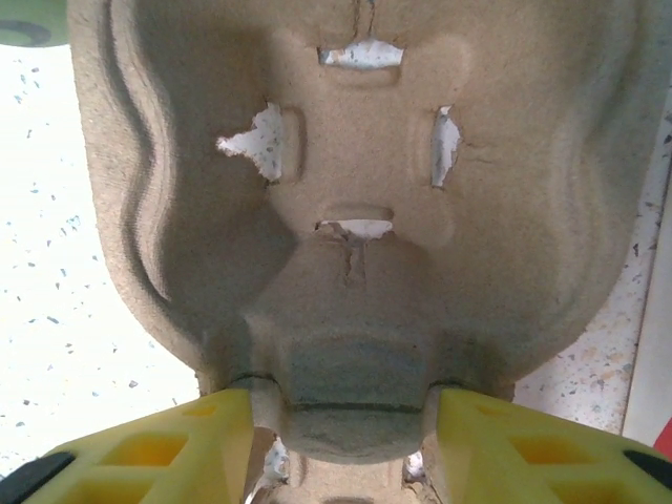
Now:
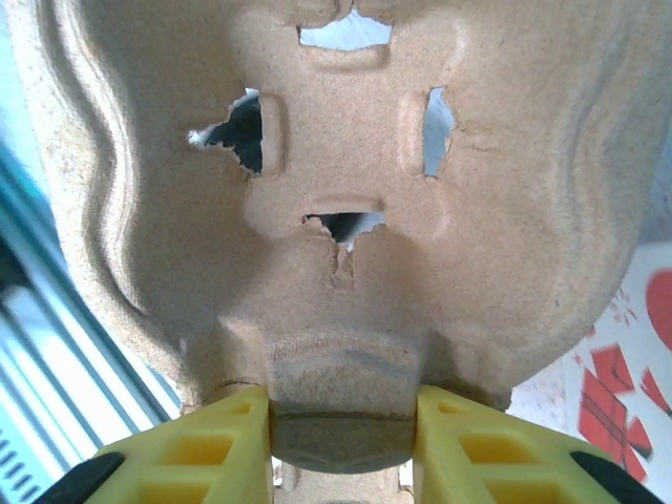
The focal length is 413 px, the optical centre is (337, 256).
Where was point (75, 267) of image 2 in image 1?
moved
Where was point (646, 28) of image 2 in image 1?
moved
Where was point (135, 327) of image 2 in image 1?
moved
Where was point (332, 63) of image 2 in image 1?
moved
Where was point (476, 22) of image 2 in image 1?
moved
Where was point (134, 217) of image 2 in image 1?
moved
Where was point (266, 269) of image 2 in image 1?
moved
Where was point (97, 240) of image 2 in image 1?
moved
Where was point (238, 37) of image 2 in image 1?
moved
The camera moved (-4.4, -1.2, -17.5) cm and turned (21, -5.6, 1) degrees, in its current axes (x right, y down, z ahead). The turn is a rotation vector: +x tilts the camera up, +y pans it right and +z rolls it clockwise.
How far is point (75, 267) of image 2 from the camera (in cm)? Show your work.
Same point in image 1: it moved, so can't triangulate
Estimated depth ≈ 7.8 cm
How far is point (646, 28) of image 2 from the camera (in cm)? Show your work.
Same point in image 1: it moved, so can't triangulate
Estimated depth ≈ 6.5 cm
